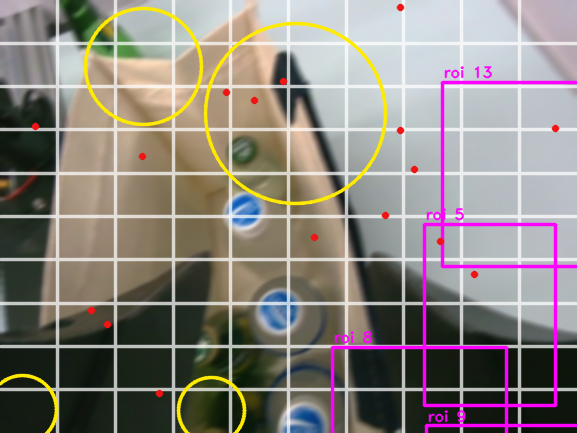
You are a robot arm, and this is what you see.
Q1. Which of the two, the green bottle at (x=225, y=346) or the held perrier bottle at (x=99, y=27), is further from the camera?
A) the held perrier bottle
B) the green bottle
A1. A

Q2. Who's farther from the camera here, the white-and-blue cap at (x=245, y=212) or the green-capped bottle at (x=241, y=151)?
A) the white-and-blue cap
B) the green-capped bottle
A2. B

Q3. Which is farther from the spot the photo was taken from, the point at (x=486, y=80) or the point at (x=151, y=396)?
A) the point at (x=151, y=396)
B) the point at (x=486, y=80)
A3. B

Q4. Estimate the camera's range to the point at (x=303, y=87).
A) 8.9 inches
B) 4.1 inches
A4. A

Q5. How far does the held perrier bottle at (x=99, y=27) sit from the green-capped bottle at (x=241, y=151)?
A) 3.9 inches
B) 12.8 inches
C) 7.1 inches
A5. B

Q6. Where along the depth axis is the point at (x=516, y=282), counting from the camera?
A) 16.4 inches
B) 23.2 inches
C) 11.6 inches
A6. A

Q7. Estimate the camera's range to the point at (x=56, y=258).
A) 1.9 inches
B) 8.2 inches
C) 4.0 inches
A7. B

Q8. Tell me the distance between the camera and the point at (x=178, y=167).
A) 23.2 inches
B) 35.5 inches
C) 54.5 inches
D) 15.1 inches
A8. D

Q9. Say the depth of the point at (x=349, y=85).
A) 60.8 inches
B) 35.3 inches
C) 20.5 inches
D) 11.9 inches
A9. C

